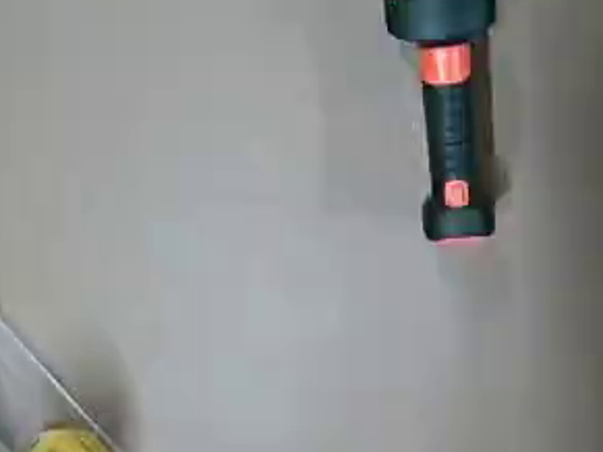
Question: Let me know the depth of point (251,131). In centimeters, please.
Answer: About 59.3 cm from the camera.

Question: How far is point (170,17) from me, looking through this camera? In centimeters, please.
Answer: Its depth is about 59.0 cm.

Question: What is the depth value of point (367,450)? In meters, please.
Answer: 0.615 m.

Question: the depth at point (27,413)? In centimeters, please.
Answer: Depth: 64.1 cm.

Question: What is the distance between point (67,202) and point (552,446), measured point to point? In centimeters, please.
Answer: The distance is about 41.1 cm.

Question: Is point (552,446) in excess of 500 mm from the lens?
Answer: Yes

